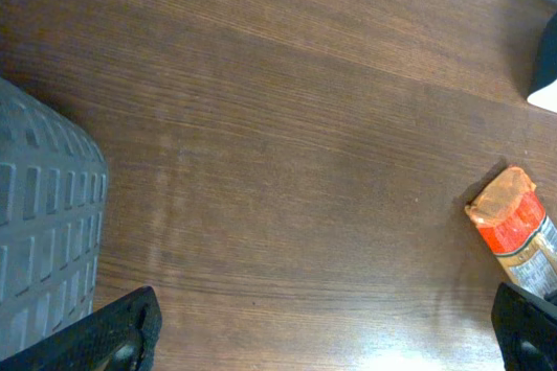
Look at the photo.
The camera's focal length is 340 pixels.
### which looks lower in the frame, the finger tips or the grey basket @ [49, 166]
the finger tips

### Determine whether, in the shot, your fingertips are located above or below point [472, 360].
above

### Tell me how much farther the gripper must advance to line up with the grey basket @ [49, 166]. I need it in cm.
10.2

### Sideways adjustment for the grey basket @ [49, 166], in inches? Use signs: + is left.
6.1

